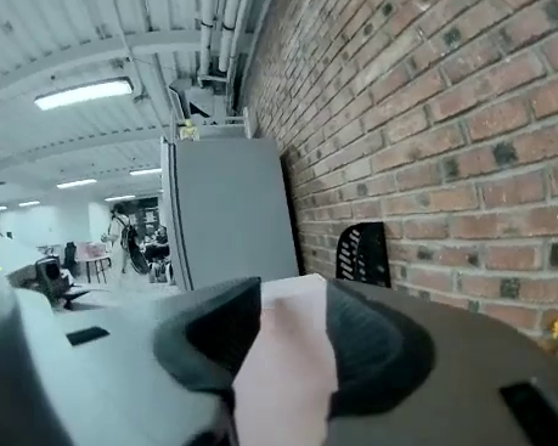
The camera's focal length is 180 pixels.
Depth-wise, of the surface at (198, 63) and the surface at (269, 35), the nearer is the surface at (269, 35).
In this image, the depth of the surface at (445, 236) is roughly 11.6 inches.
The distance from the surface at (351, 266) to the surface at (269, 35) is 54.2 inches.
